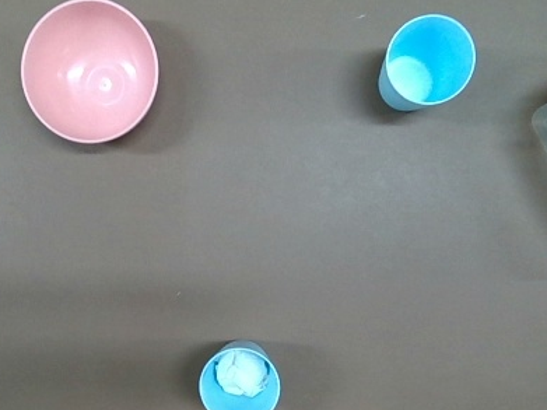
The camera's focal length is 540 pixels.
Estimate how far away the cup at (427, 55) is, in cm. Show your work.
Real size: about 8.4 cm
Edges: (427, 16), (427, 107)
Size in the image = 107 - 16 = 91 px
Distance from the camera = focal length * real size / size in the image = 540 * 8.4 / 91 = 49.8 cm
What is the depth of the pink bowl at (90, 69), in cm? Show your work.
Real size: about 13.2 cm
Edges: (39, 20), (139, 120)
Size in the image = sqrt((139 - 39)^2 + (120 - 20)^2) = 141 px
Distance from the camera = focal length * real size / size in the image = 540 * 13.2 / 141 = 50.6 cm
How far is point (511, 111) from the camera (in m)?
0.541
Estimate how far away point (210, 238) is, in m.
0.578
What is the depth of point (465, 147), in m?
0.548
